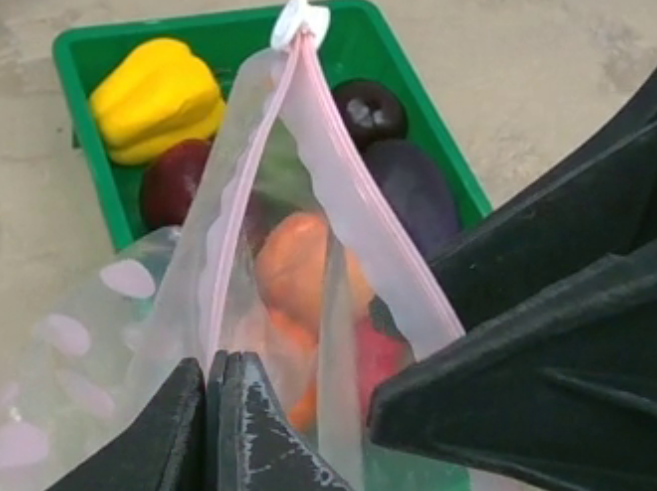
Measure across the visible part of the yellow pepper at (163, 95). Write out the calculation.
Real size: about 8.3 cm
Edge pixels: (96, 123), (212, 75)
Apparent size = sqrt((212 - 96)^2 + (123 - 75)^2) = 126 px
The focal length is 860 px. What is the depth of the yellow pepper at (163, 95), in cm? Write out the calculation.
Distance = focal length * real size / apparent size = 860 * 8.3 / 126 = 56.7 cm
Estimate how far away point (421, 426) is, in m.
0.172
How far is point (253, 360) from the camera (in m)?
0.136
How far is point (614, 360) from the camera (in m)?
0.159
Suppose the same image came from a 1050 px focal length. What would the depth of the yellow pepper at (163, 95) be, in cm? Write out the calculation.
Distance = focal length * real size / apparent size = 1050 * 8.3 / 126 = 69.2 cm
